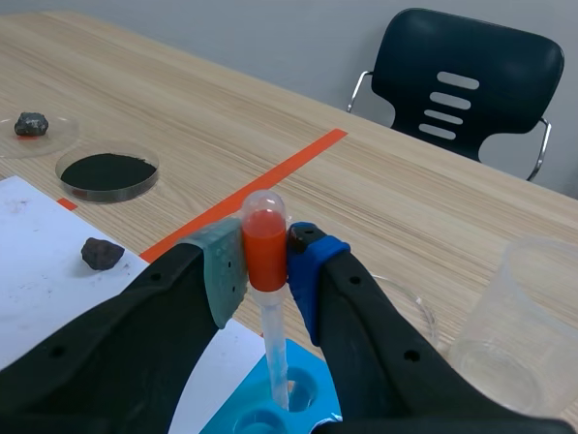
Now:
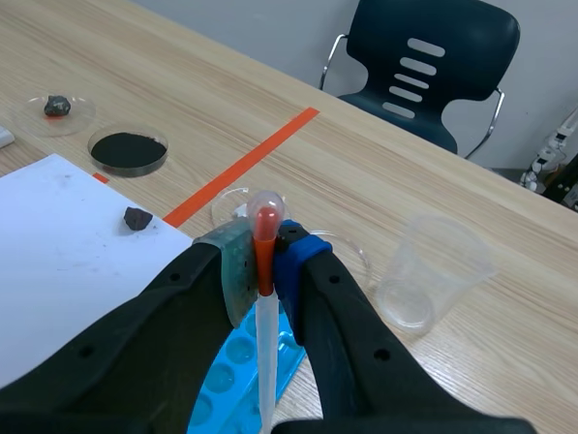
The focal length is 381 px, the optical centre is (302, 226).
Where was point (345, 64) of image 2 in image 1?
[370, 102]
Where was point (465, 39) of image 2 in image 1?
[501, 68]
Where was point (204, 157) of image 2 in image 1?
[205, 180]
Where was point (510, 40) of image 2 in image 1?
[553, 67]
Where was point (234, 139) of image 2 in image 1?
[244, 160]
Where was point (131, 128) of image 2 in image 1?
[117, 148]
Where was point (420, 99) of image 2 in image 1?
[454, 136]
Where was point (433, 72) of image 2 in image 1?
[467, 106]
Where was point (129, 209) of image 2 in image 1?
[90, 240]
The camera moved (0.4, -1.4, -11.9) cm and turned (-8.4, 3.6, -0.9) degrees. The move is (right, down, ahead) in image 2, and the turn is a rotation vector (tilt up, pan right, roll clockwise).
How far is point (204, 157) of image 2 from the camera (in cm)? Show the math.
Match in image 1: (205, 180)
Lens distortion: small
With the camera's turn undone = (205, 180) rotated by (8.4, -3.6, 0.9) degrees = (177, 119)
Shift in y = 119 − 157 = -38 px
Pixels from centre = 119 − 226 = -107 px
Depth = (focal length × move down − pixels from centre × move ahead) ÷ shift = (381 × (-1.4) − (-107) × (-11.9)) ÷ (-38) = (-533.4 − 1273.3) ÷ (-38) = -1806.7 ÷ (-38) = 47.5 cm
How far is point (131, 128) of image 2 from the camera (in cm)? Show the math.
Match in image 1: (117, 148)
Lens distortion: small
With the camera's turn undone = (117, 148) rotated by (8.4, -3.6, 0.9) degrees = (79, 80)
Shift in x = 79 − 131 = -52 px
Pixels from centre = 79 − 302 = -223 px
Depth = (focal length × move right − pixels from centre × move ahead) ÷ shift = (381 × 0.4 − (-223) × (-11.9)) ÷ (-52) = (152.4 − 2653.7) ÷ (-52) = -2501.3 ÷ (-52) = 48.1 cm
